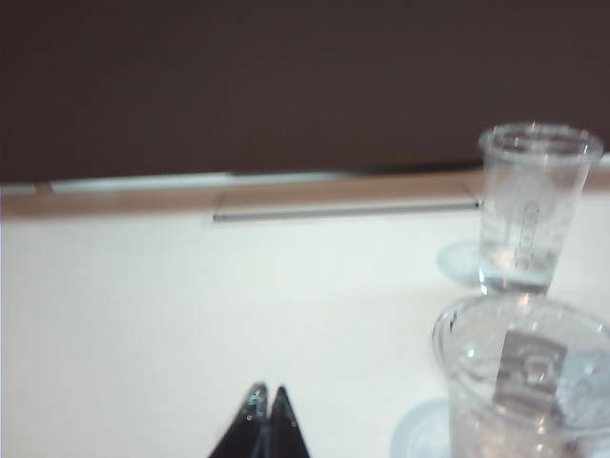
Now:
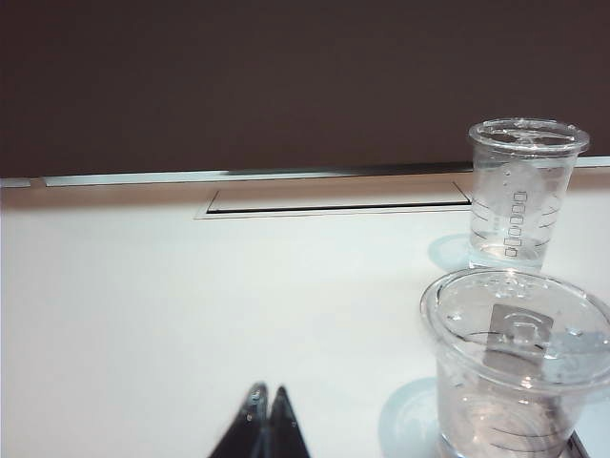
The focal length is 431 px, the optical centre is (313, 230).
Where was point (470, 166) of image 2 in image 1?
[479, 169]
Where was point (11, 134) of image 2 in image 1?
[16, 140]
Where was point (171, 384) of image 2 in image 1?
[178, 403]
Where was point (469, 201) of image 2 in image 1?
[478, 205]
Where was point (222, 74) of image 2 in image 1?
[226, 78]
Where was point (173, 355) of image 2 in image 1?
[181, 373]
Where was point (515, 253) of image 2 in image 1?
[526, 265]
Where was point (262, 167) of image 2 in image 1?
[268, 170]
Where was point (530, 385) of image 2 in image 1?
[545, 430]
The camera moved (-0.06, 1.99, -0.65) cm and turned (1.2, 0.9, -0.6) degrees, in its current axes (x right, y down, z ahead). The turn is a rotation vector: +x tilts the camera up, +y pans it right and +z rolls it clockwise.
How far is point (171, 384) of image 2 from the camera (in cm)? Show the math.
In image 1: (178, 403)
Lens distortion: small
With the camera's turn undone = (178, 403) rotated by (-1.2, -0.9, 0.6) degrees = (167, 413)
Shift in y = 413 - 384 = 29 px
Pixels from centre = 413 - 230 = 183 px
Depth = (focal length * move down - pixels from centre * move ahead) / shift = (431 * 1.99 - 183 * (-0.65)) / 29 = (857.69 - (-118.95)) / 29 = 976.64 / 29 = 33.7 cm
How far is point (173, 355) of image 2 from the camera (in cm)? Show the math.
In image 1: (181, 373)
Lens distortion: small
With the camera's turn undone = (181, 373) rotated by (-1.2, -0.9, 0.6) degrees = (171, 382)
Shift in y = 382 - 355 = 27 px
Pixels from centre = 382 - 230 = 152 px
Depth = (focal length * move down - pixels from centre * move ahead) / shift = (431 * 1.99 - 152 * (-0.65)) / 27 = (857.69 - (-98.8)) / 27 = 956.49 / 27 = 35.4 cm
